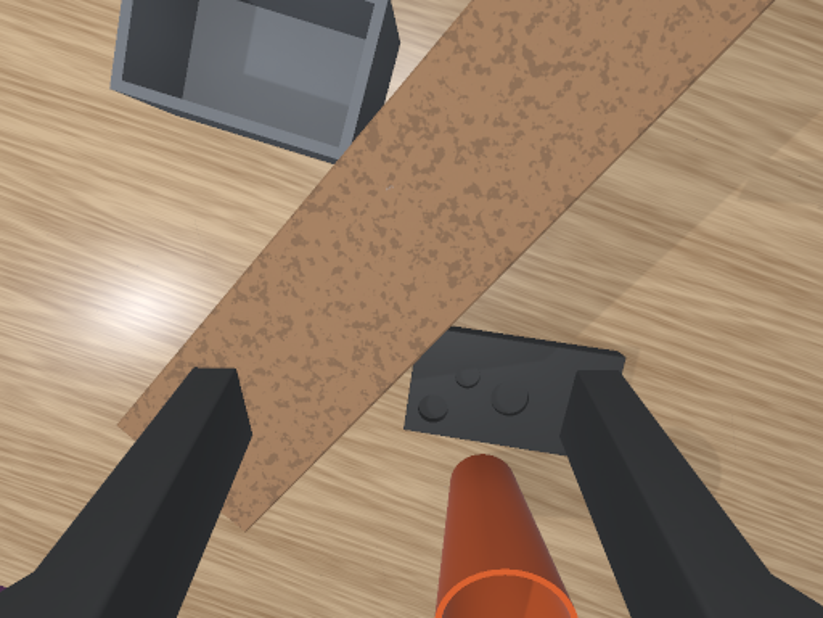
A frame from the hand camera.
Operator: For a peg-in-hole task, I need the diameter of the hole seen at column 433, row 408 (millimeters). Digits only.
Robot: 20
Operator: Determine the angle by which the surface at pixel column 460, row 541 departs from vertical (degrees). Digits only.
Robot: 5
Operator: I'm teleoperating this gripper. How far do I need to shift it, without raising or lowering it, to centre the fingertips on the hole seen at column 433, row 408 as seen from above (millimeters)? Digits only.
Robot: 85
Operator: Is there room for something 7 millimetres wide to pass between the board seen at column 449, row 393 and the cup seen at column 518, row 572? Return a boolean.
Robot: True
